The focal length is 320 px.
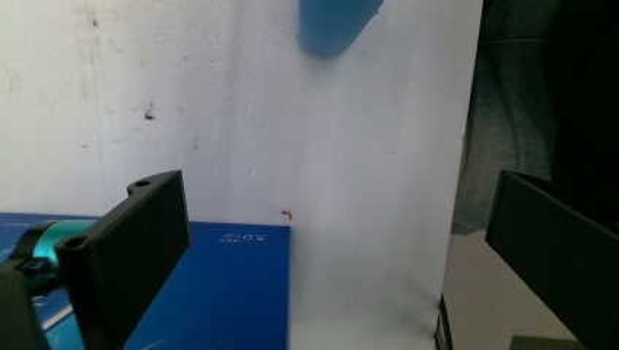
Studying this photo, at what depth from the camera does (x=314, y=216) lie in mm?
271

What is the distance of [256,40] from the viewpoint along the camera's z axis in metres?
0.241

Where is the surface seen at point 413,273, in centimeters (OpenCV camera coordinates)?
(9.5, 8.9, 28.7)

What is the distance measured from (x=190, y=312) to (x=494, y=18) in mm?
407

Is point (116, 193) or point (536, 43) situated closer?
point (116, 193)

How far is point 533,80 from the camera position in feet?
1.082

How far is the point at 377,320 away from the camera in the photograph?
0.295 metres

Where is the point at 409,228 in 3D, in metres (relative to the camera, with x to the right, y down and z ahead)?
(0.088, 0.047, 0.278)

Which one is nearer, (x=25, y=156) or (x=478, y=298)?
(x=25, y=156)

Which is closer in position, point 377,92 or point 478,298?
point 377,92

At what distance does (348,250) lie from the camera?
279mm

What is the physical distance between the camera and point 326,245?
0.277 m

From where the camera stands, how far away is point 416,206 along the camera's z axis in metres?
0.275

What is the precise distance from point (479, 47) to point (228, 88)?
0.302 metres

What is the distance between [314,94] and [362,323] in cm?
21.2

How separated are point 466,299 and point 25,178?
3.704ft

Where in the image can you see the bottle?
[332,24]

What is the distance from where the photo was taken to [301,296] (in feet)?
0.937
